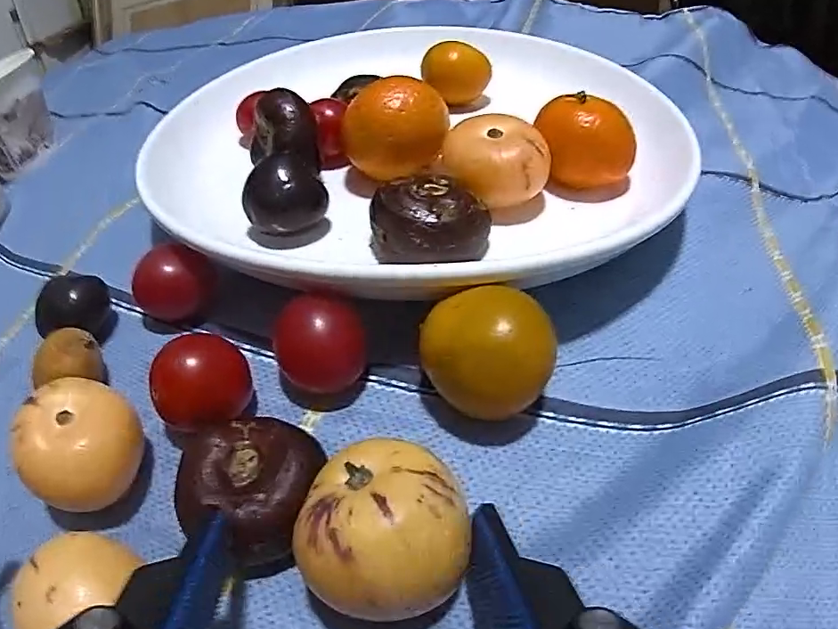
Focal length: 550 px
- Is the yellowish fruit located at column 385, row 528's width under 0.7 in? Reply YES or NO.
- NO
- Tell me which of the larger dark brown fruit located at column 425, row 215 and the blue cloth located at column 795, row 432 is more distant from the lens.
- The larger dark brown fruit is farther.
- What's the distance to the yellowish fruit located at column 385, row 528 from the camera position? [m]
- About 0.102 m.
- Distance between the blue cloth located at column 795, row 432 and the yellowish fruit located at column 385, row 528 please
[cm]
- About 11.0 cm apart.
